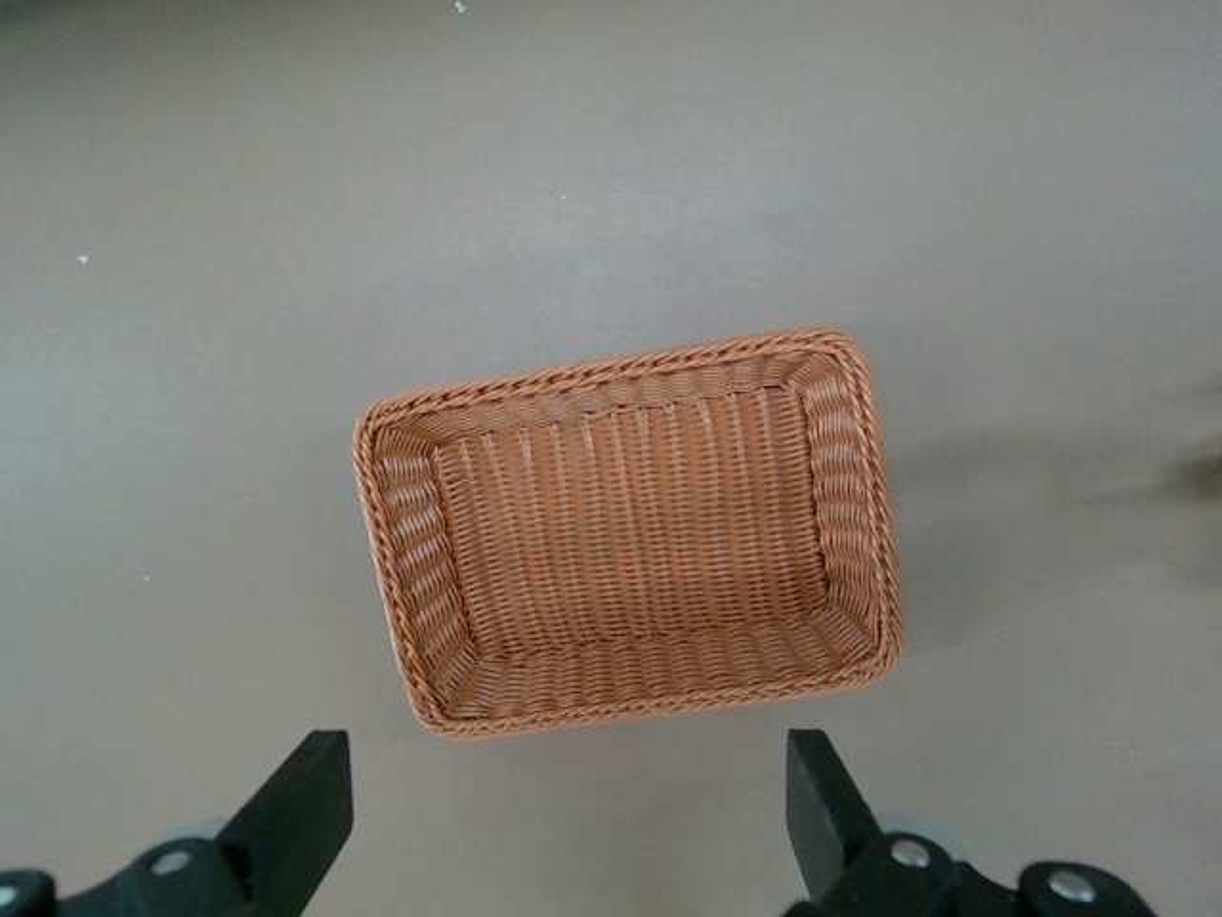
Query: Width of the brown basket please.
Result: 23.9 cm
Query: What's the physical length of the brown basket?
Result: 34.1 cm
